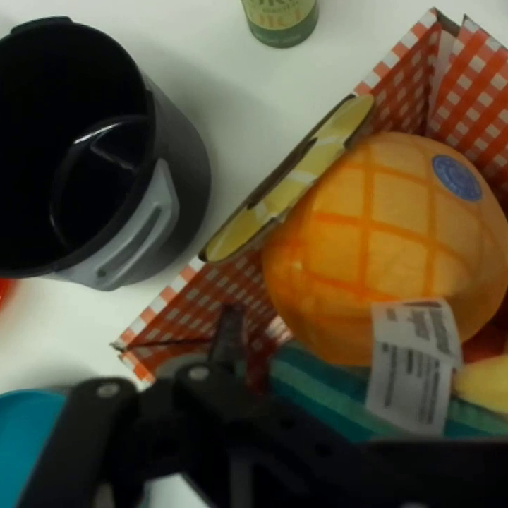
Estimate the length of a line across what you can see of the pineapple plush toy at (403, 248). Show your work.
True size ~ 8.2 cm
Endpoints: (308, 345), (479, 173)
Size in pixels = sqrt((479 - 308)**2 + (345 - 173)**2) = 243 px
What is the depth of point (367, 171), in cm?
15.6
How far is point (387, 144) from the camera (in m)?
0.165
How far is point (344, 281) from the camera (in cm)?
15.0
